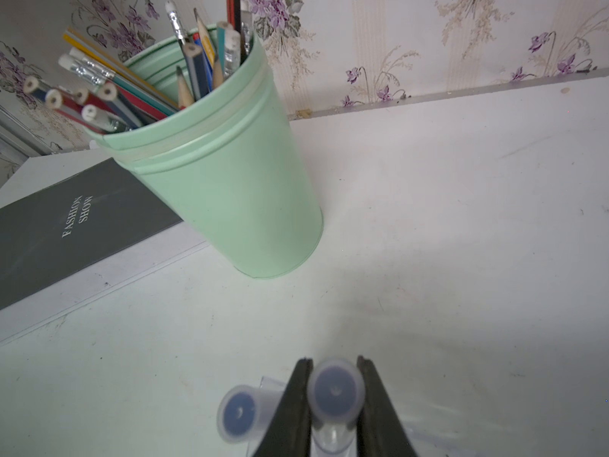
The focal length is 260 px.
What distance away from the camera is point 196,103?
122 millimetres

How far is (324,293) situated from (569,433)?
174mm

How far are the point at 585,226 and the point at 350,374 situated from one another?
0.811 ft

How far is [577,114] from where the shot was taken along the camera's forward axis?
0.804 ft

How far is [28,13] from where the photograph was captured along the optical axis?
380mm

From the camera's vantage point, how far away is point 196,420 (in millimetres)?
202

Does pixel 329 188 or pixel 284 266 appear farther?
pixel 329 188

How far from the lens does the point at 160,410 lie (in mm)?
214

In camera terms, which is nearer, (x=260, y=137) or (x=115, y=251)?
(x=260, y=137)

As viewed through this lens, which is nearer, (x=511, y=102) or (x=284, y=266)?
(x=284, y=266)

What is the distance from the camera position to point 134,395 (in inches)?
8.94

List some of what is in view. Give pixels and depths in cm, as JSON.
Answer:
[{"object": "pale lilac lipstick", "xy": [335, 389], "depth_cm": 7.6}]

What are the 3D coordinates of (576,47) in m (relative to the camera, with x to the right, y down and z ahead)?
(0.341, -0.212, 0.285)

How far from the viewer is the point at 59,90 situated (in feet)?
0.383

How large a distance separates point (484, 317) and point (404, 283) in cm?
6.1

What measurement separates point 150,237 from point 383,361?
0.234 metres

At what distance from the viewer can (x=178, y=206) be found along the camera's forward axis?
0.554ft

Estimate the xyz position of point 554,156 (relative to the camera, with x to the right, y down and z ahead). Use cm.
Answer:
(24.8, -6.7, 22.8)
